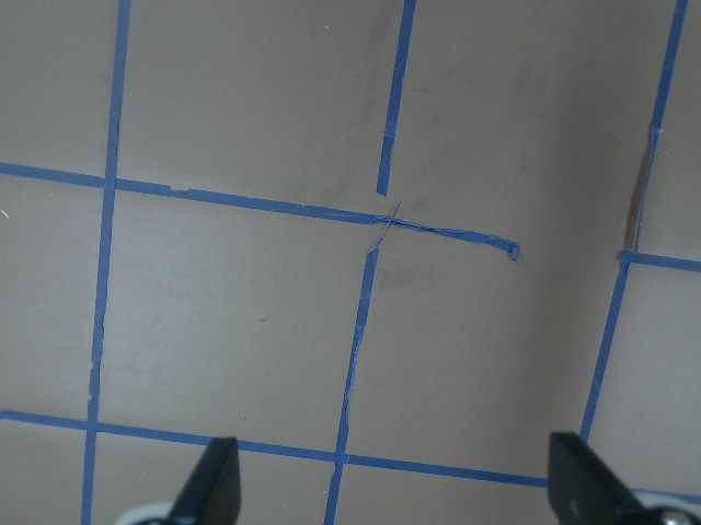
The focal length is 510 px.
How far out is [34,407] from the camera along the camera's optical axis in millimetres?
491

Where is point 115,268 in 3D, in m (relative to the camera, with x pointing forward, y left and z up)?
(0.470, 0.219, -0.004)

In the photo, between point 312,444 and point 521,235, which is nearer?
point 521,235

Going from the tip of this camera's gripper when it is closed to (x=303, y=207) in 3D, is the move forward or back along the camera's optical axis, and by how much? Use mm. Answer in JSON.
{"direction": "forward", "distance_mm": 303}

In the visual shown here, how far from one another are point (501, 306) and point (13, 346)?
0.464 metres

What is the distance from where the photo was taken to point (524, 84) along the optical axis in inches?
17.65

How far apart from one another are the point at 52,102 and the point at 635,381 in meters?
0.601

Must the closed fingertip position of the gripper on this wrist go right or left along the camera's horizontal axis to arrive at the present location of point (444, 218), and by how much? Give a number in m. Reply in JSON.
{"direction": "right", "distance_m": 0.072}

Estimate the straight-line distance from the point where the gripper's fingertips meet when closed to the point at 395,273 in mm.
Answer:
319

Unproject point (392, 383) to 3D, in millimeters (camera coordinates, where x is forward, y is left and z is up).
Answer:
(492, -39, -115)

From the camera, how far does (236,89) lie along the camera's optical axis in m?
0.445

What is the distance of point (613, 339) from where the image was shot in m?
0.489

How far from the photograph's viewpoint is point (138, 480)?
19.89 inches

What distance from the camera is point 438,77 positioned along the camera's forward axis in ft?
1.464

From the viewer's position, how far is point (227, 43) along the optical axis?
0.439m

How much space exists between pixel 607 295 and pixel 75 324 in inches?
19.83

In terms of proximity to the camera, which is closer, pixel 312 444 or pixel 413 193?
pixel 413 193

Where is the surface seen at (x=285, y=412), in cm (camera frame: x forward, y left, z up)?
(49.6, 6.5, -14.5)

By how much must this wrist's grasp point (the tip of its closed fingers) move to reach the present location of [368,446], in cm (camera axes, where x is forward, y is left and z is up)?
(34.2, -0.4, -12.3)

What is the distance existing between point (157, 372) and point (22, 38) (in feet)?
1.046

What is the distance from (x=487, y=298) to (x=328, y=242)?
0.160 metres

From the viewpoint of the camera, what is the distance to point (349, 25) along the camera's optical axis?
0.438 metres

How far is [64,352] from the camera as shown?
1.583 feet

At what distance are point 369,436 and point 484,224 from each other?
23.4 cm

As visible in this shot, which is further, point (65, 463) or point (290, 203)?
point (65, 463)
